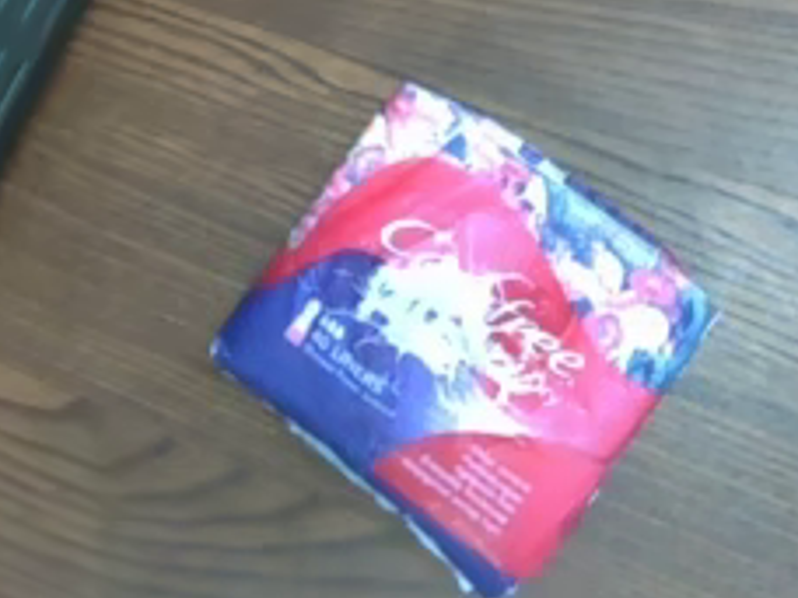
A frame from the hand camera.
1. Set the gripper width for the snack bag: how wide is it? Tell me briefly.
13.1 centimeters
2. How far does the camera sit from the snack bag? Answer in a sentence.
I'd estimate 36.9 centimeters.
